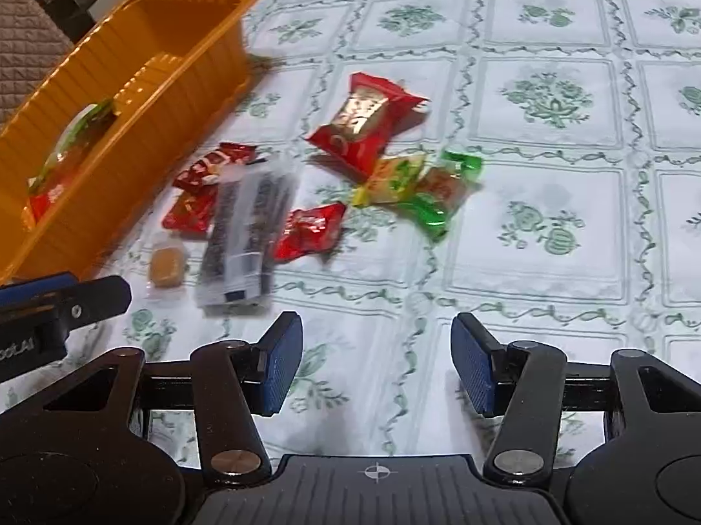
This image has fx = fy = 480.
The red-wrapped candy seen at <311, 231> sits 23.3 cm from the camera.
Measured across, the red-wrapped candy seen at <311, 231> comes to 2.2 cm.
